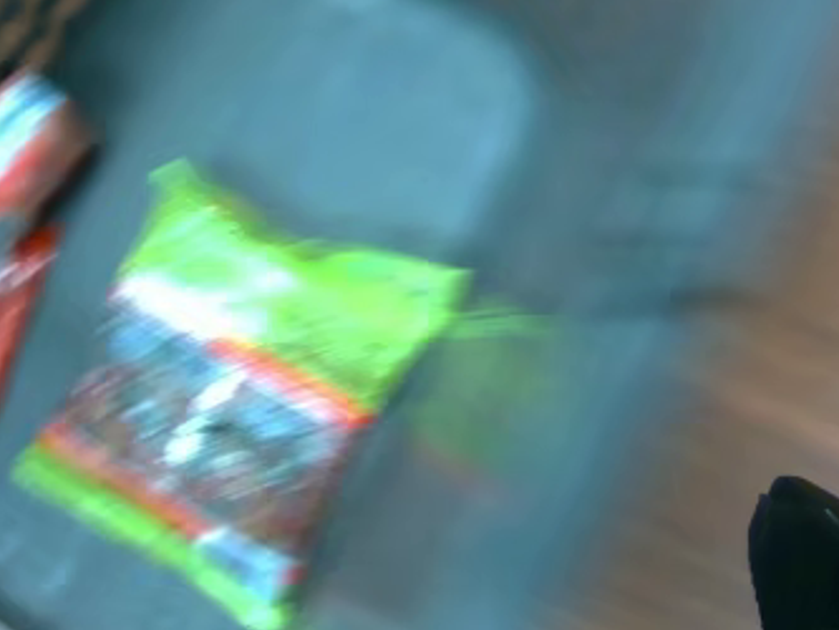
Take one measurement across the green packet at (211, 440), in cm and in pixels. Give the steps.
Physical size ≈ 15.7 cm
Opposite edges: (156, 560), (305, 240)
Size in pixels = √((305 - 156)² + (560 - 240)²) = 353 px
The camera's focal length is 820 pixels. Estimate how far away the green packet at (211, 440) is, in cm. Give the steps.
Distance from the camera = focal length × physical size / size in pixels = 820 × 15.7 / 353 = 36.5 cm
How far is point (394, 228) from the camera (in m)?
0.388
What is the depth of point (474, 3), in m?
0.411
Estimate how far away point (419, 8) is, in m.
0.407
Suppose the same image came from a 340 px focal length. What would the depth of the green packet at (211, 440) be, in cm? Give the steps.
Distance from the camera = focal length × physical size / size in pixels = 340 × 15.7 / 353 = 15.1 cm
